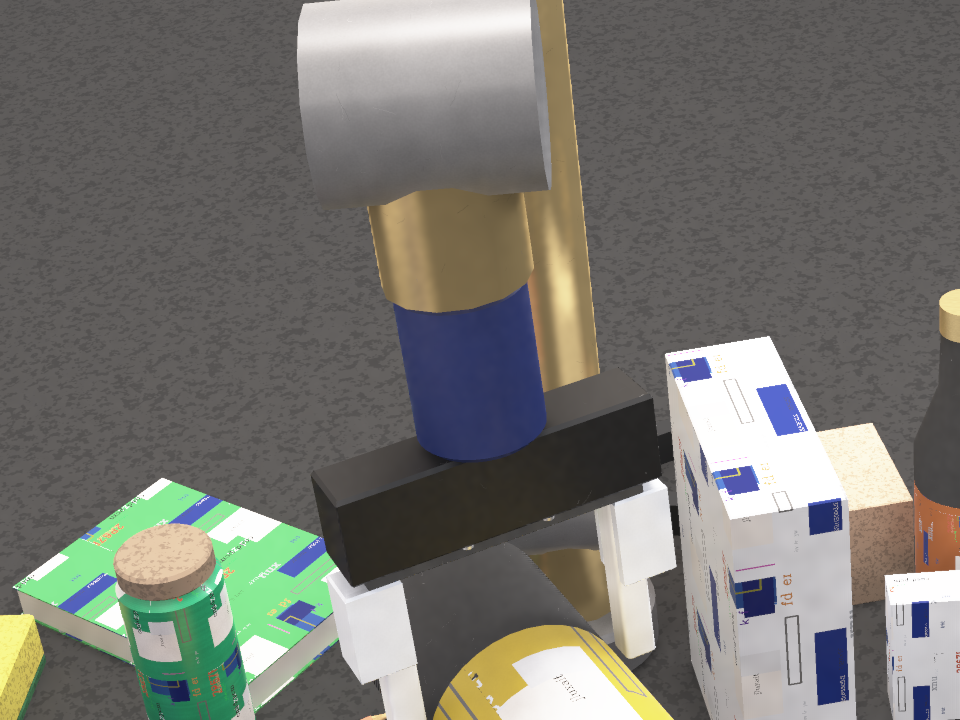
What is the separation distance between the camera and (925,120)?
1.883 m

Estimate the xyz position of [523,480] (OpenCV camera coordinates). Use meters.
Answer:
(0.016, 0.046, 0.816)

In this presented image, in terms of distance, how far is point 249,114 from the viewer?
2064mm

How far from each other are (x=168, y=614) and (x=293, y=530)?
236 millimetres

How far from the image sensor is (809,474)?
3.515ft

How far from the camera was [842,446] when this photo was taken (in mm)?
1346

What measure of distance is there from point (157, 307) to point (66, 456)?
0.704 feet

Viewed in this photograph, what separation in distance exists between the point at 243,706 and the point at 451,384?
1.724 feet

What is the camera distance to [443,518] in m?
0.809

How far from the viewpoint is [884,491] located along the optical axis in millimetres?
1300

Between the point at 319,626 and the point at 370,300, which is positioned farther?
the point at 370,300

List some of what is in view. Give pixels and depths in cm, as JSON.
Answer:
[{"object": "jar", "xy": [181, 626], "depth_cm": 120.0}]

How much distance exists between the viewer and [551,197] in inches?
46.03

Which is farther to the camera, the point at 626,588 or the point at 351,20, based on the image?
the point at 626,588

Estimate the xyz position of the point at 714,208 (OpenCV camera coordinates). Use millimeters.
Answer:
(194, -125, 1789)

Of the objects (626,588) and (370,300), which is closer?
(626,588)

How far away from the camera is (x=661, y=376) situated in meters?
1.576

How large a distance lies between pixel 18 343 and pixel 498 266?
1043 millimetres
